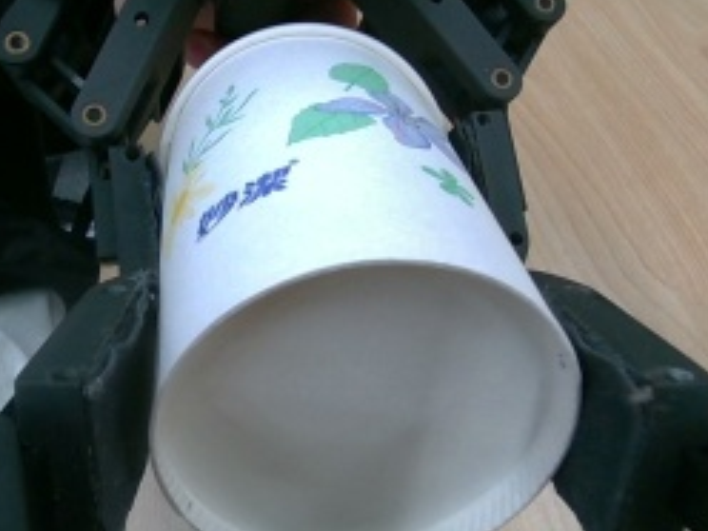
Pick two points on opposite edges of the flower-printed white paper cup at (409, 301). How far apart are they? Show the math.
Real span ≈ 4.5 cm
Opposite edges: (165, 294), (544, 306)
Apparent span = √((544 − 165)² + (306 − 294)²) = 379 px
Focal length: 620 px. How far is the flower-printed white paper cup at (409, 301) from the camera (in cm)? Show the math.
Depth = focal length × real span / apparent span = 620 × 4.5 / 379 = 7.4 cm
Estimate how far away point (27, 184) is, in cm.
35.0
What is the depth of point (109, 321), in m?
0.078
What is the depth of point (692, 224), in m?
0.268
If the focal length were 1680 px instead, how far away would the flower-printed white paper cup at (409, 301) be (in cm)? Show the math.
Depth = focal length × real span / apparent span = 1680 × 4.5 / 379 = 19.9 cm
